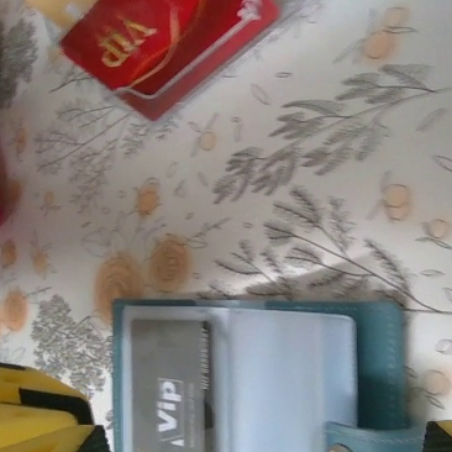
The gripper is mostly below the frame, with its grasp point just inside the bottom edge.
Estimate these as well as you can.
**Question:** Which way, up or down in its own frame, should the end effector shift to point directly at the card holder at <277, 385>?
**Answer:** down

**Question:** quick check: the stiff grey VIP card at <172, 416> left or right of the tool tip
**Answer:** left

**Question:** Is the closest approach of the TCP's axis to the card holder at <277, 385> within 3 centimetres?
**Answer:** no

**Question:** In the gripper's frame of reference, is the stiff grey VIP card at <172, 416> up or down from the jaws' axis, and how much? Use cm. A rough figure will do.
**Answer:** down: 9

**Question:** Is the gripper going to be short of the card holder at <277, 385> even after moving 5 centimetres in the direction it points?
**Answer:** yes

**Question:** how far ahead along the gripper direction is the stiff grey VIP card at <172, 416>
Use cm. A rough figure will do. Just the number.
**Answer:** 11

